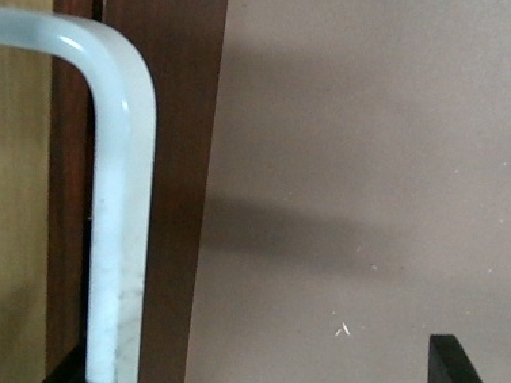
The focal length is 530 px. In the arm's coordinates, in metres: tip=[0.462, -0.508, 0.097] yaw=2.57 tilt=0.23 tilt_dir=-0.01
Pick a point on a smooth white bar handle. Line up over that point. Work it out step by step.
Smooth white bar handle: pixel (114, 69)
Where the gripper would land: (327, 240)
Gap right in the image ≈ -0.015 m
Gap up in the image ≈ 0.092 m
Image right, in the arm's axes = (cos(yaw), sin(yaw)) = (cos(2.57), sin(2.57)) = (-0.841, 0.541)
Image up, in the arm's axes = (-sin(yaw), cos(yaw)) = (-0.541, -0.841)
Move = gap right × image right + gap up × image up = -0.015 × (-0.841, 0.541) + 0.092 × (-0.541, -0.841) = (-0.037, -0.085) m
Target = tip + move = (0.462, -0.508) + (-0.037, -0.085) = (0.425, -0.593) m
Distance to move = √((-0.037)² + (-0.085)²) = 0.093 m
Lined up before moving (within 0.02 m)? 0.093 ≥ 0.02, so no
